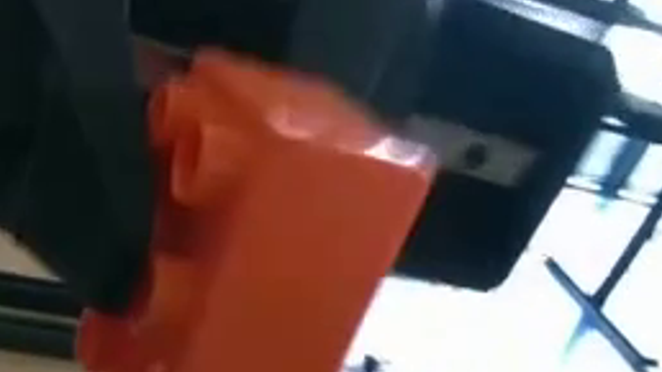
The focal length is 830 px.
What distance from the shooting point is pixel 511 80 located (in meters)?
0.189

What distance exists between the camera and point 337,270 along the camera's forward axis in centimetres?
10.0

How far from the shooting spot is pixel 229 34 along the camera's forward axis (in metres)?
0.160

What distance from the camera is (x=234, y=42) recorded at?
0.161 metres

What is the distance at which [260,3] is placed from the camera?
0.532 feet

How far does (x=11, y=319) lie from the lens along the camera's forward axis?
0.582 metres

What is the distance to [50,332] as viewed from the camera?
0.586 metres

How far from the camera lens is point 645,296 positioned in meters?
3.775

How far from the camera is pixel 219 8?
0.159m
